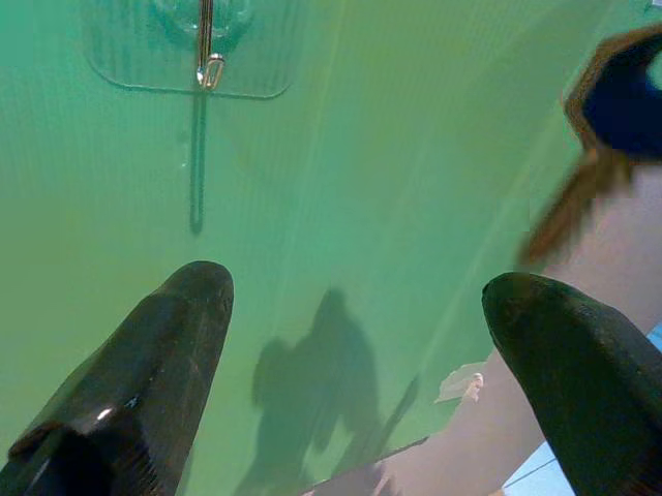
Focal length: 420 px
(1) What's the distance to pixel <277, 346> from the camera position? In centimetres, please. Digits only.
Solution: 21
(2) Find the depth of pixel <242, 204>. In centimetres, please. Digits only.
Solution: 15
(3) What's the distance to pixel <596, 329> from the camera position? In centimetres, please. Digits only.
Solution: 7
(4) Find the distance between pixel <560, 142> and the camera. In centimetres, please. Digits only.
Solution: 22
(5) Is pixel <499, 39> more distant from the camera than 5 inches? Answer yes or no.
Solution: Yes.
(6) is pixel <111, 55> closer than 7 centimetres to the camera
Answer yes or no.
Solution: No.
